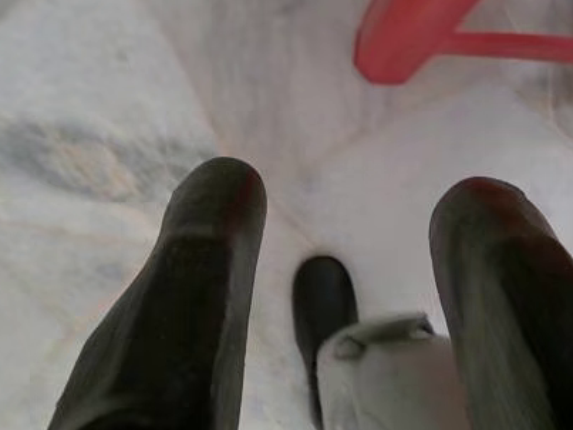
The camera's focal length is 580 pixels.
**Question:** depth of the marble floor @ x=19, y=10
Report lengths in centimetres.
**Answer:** I'd say 66.0 cm.

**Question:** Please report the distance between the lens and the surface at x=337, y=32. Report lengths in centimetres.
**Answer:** The surface at x=337, y=32 sits about 65.4 cm away.

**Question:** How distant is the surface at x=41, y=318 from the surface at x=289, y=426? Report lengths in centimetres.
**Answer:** My estimate is 29.6 cm.

